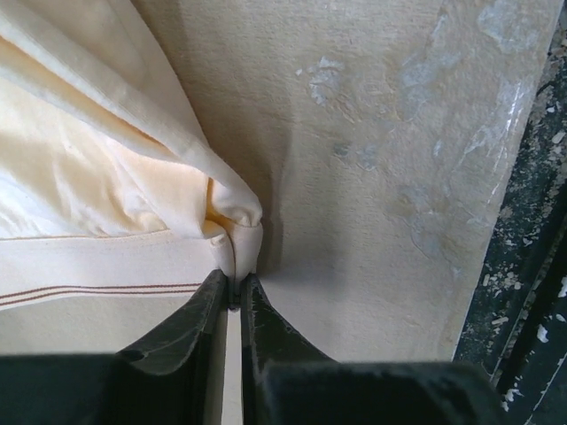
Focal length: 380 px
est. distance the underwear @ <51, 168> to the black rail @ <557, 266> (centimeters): 17.7
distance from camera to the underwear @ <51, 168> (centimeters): 14.2
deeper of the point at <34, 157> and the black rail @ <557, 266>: point at <34, 157>
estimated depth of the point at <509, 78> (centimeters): 10.0
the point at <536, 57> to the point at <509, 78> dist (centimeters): 0.7
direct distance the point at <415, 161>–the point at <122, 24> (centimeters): 9.7
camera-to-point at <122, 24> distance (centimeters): 11.1
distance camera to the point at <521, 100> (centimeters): 10.2
